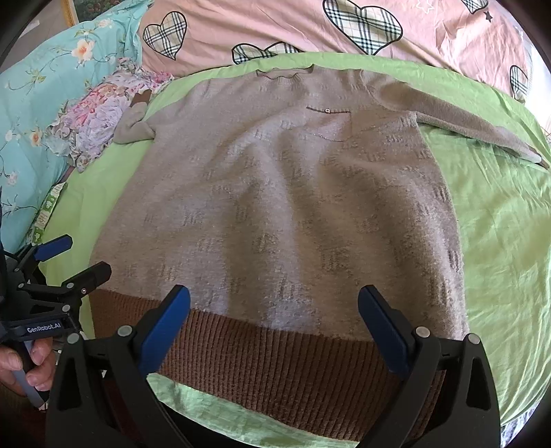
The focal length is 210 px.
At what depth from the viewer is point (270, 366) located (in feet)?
0.427

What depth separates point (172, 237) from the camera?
0.685 ft

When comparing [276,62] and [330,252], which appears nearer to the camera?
[330,252]

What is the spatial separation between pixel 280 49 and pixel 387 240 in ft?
1.870

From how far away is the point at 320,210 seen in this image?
0.196m

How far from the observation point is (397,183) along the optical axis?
0.551ft

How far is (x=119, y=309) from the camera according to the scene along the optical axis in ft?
0.550

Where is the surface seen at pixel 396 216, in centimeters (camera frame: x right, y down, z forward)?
(10.0, -0.9, 15.3)

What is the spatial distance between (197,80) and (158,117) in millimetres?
181

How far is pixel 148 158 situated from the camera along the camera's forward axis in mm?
321

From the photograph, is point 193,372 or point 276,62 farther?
point 276,62

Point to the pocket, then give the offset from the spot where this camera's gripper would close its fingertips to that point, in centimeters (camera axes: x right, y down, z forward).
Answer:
(331, 124), offset (8.7, -19.3, 16.0)

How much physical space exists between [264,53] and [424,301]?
64.7cm

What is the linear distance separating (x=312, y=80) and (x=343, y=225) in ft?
1.144

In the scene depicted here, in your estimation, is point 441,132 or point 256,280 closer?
point 256,280

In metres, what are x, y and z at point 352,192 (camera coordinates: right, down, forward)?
(0.080, -0.036, 0.204)

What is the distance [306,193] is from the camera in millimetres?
214

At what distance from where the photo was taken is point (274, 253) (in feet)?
0.533
